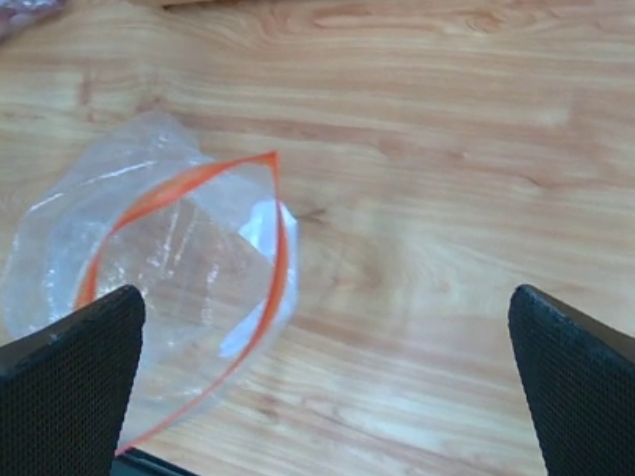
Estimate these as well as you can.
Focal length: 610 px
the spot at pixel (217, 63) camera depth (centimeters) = 51.2
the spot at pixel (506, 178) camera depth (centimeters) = 39.0
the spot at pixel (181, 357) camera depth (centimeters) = 47.3
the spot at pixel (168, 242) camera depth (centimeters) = 49.7
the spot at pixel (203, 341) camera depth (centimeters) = 46.7
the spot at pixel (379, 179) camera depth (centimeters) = 42.9
